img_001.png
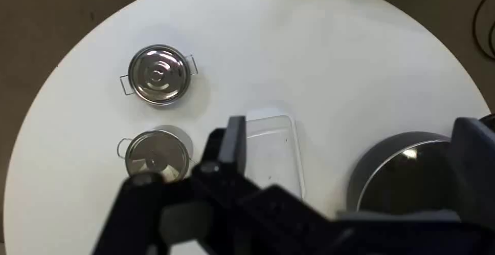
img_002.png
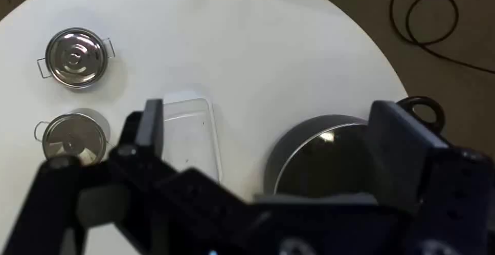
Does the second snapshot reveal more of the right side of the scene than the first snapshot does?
Yes.
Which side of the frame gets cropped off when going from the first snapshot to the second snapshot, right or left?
Left.
